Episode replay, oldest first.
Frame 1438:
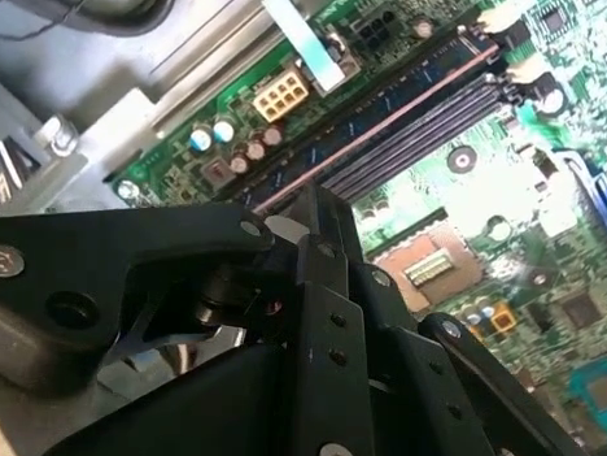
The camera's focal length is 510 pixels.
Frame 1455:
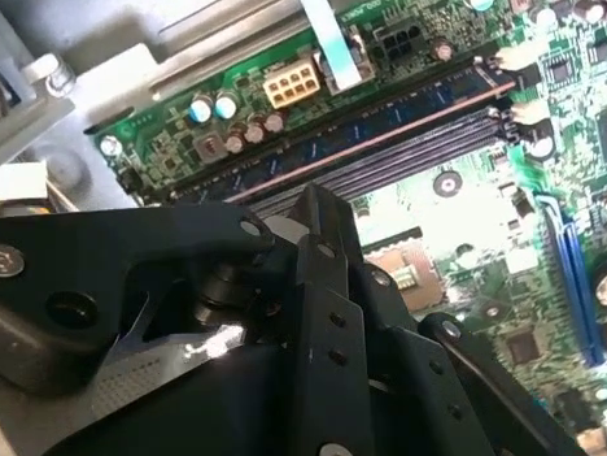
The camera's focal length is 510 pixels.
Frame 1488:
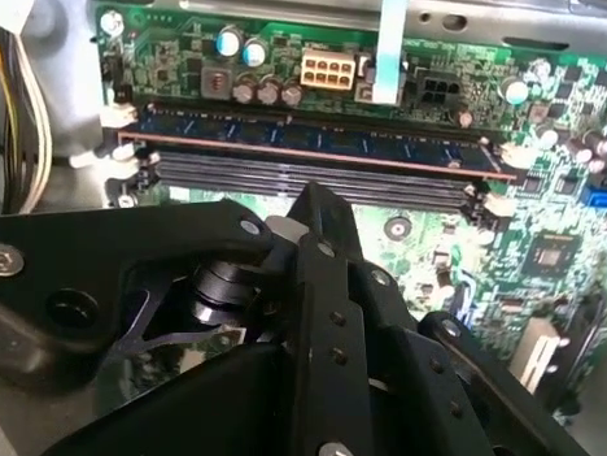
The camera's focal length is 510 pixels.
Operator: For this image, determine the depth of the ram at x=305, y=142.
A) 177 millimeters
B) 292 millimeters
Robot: A
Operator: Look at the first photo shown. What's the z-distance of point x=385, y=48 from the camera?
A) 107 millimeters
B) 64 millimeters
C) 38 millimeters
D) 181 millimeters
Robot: D
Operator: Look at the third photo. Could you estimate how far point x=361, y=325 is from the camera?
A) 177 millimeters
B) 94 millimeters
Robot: B
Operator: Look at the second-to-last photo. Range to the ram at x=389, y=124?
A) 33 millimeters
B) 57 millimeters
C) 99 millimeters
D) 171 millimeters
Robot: D
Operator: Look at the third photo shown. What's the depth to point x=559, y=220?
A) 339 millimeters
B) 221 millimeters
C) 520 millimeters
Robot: B
